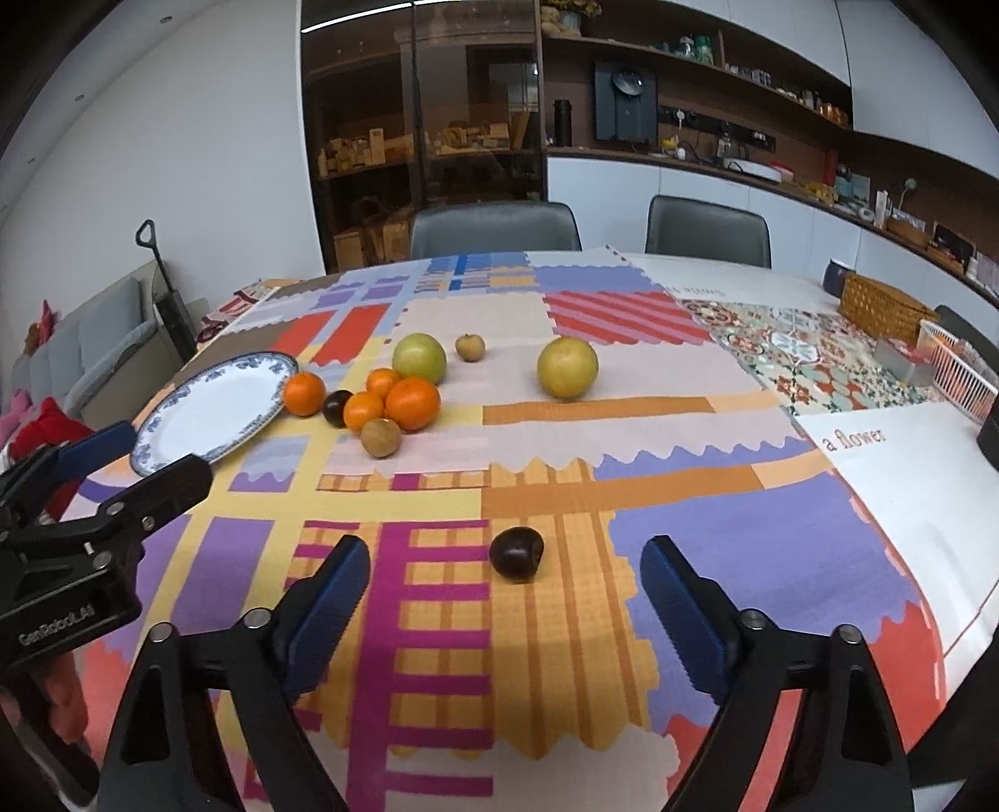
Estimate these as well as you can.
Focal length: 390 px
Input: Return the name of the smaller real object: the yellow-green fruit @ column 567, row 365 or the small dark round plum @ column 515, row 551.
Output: The small dark round plum
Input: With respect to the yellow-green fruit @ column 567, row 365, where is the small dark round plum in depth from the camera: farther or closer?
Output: Closer
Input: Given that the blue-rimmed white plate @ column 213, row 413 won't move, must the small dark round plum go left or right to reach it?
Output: Left
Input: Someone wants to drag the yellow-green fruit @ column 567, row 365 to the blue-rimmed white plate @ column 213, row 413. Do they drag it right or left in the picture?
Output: Left
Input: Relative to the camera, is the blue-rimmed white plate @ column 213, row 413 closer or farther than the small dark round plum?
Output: Farther
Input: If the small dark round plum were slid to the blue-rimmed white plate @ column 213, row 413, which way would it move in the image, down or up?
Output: Up
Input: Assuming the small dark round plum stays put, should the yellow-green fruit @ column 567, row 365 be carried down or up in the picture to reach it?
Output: Down
